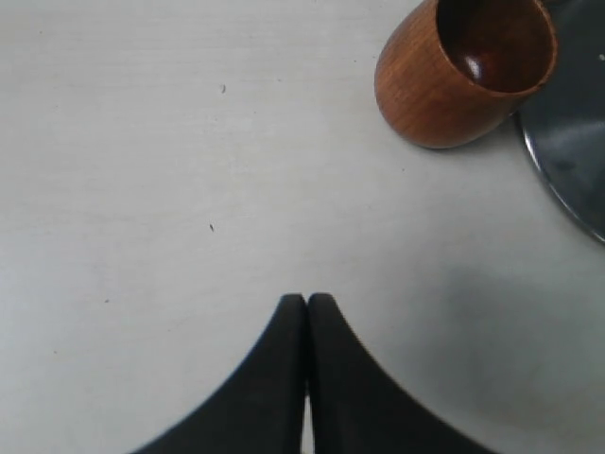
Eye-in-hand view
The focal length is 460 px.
gripper to the cup: go left or go right? Answer in a sentence.

The cup lies to the gripper's right.

The cup: still ahead of the fingertips after they advance 170 millimetres in the direction they face? (yes/no)

No.

